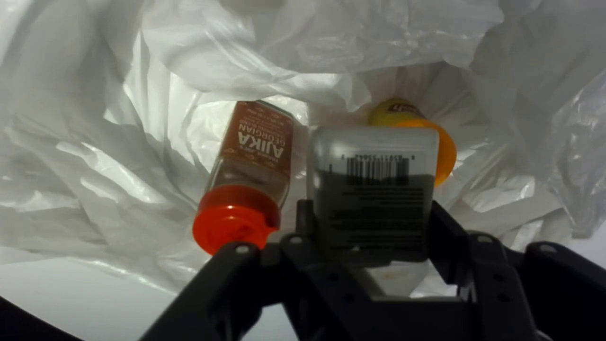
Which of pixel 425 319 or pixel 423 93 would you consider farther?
pixel 423 93

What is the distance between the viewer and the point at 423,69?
242 mm

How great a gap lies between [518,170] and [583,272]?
210mm

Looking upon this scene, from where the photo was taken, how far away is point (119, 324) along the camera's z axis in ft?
1.60

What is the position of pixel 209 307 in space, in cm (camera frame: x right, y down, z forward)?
(-2.4, 3.5, 9.0)

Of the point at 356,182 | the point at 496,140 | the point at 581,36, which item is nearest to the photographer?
the point at 356,182

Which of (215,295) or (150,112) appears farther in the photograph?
(150,112)

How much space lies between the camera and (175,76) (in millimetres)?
237

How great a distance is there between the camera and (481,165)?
0.919ft

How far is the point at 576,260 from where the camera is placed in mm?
111

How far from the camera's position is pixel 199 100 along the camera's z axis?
0.795 feet

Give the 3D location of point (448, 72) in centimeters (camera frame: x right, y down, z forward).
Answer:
(10.2, -7.0, 24.5)

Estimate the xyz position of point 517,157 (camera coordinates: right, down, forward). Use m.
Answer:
(0.172, -0.012, 0.280)

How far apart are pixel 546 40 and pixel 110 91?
0.958 feet

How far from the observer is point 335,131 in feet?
0.47

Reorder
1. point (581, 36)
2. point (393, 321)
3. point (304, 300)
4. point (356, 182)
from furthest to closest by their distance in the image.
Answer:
point (581, 36) → point (356, 182) → point (304, 300) → point (393, 321)

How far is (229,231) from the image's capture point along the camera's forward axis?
0.18 meters

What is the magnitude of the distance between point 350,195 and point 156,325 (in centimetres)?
8.5

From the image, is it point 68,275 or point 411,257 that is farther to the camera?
point 68,275

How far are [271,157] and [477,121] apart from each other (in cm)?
16.6

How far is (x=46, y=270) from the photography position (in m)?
0.41

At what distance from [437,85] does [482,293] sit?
0.19 m
